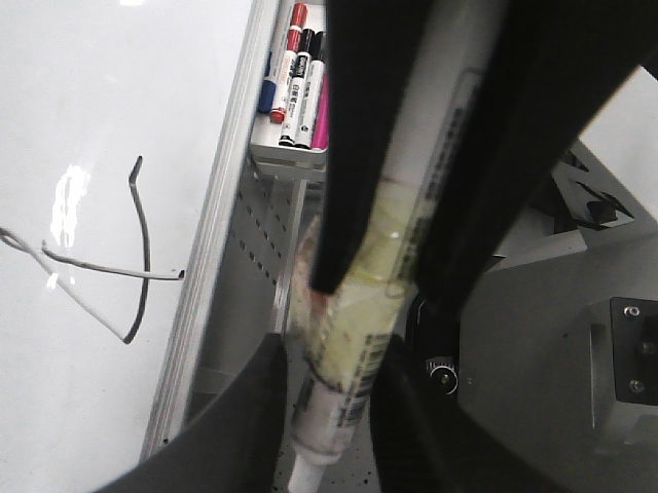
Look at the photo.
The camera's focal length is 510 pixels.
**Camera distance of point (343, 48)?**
0.070 m

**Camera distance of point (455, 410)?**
0.083 m

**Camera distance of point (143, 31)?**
0.306 m

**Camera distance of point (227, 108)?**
0.335 m

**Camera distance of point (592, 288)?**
0.567 m

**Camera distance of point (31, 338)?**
0.243 m

